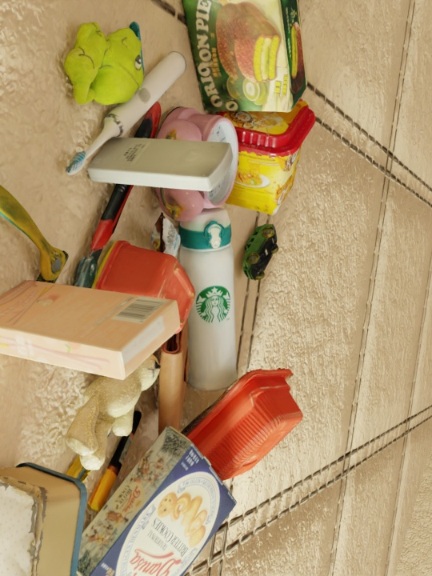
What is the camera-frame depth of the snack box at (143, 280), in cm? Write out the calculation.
Edge pixels: (100, 260), (194, 300)
Real size parallel to the image plane ≈ 10.5 cm
Size in the image = √((194 - 100)² + (300 - 260)²) = 102 px
Focal length ≈ 730 px
Distance from the camera = focal length × real size / size in the image = 730 × 10.5 / 102 = 75.1 cm
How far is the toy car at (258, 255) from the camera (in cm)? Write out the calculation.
Edge pixels: (273, 224), (246, 276)
Real size parallel to the image plane ≈ 8.4 cm
Size in the image = √((273 - 246)² + (276 - 224)²) = 59 px
Distance from the camera = focal length × real size / size in the image = 730 × 8.4 / 59 = 103.9 cm
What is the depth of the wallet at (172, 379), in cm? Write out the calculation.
Edge pixels: (177, 333), (175, 429)
Real size parallel to the image plane ≈ 11.1 cm
Size in the image = √((177 - 175)² + (429 - 333)²) = 96 px
Distance from the camera = focal length × real size / size in the image = 730 × 11.1 / 96 = 84.4 cm
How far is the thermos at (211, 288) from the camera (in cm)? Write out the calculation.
Edge pixels: (202, 211), (216, 391)
Real size parallel to the image plane ≈ 22.0 cm
Size in the image = √((216 - 202)² + (391 - 211)²) = 181 px
Distance from the camera = focal length × real size / size in the image = 730 × 22.0 / 181 = 88.7 cm
